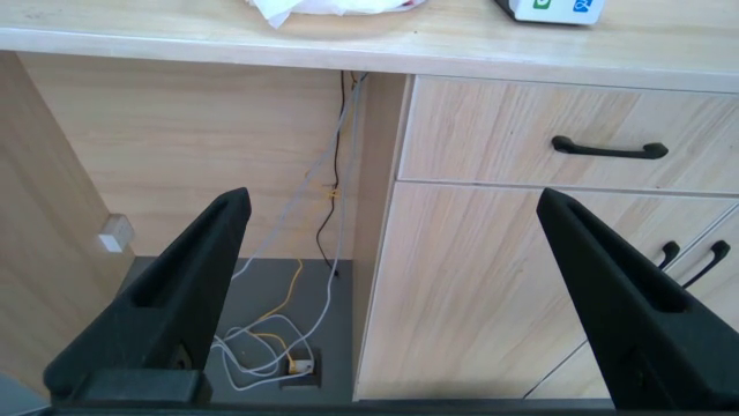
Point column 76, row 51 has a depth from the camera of 33.3cm.
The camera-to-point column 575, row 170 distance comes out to 45.1cm.
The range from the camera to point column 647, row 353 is 8.0cm.
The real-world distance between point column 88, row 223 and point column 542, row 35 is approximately 116.4cm.
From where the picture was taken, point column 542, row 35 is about 40.9cm away.
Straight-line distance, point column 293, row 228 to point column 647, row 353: 118.5cm.
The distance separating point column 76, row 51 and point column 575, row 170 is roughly 50.7cm.
